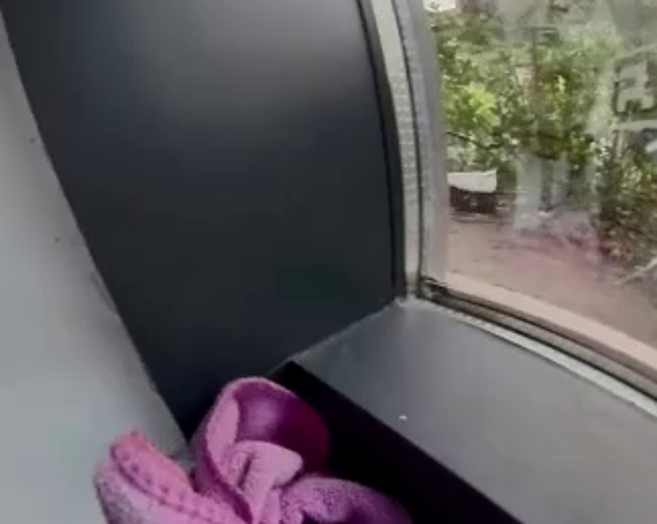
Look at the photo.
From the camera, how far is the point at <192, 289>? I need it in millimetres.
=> It's roughly 81 millimetres from the lens.
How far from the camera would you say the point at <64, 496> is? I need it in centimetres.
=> Maybe 8 centimetres.
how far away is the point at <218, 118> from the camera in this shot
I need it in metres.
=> Roughly 0.08 metres from the viewpoint.
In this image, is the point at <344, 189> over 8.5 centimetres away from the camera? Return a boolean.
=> True
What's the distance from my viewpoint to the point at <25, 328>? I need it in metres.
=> 0.08 metres or so.
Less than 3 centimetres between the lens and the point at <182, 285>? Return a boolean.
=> False
